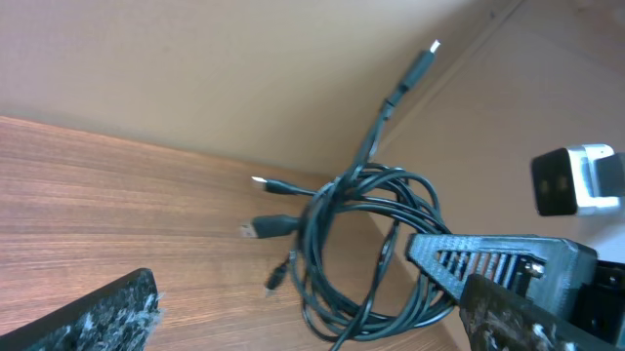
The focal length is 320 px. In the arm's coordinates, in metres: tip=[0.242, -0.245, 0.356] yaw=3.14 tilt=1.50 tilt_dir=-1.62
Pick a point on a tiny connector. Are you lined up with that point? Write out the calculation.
Tiny connector: pixel (266, 227)
Spot straight below the gripper: below the picture
Offset right in the picture ~ 0.011 m
Offset up in the picture ~ 0.105 m
Picture right, in the arm's axes = (cos(yaw), sin(yaw)) = (cos(3.14), sin(3.14)) = (-1.000, 0.002)
Picture up, in the arm's axes = (-sin(yaw), cos(yaw)) = (-0.002, -1.000)
Move = offset right * picture right + offset up * picture up = 0.011 * (-1.000, 0.002) + 0.105 * (-0.002, -1.000) = (-0.011, -0.105) m
New position = tip + move = (0.242, -0.245) + (-0.011, -0.105) = (0.231, -0.350) m
Length of the move = sqrt((-0.011)**2 + (-0.105)**2) = 0.106 m
Lined up (within 0.02 m)? 0.106 >= 0.02, so no
